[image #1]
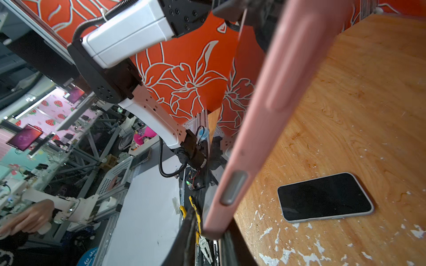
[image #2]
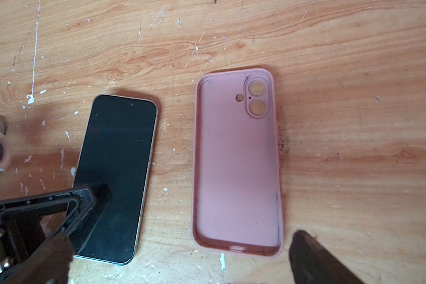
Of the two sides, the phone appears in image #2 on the left.
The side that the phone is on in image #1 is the right.
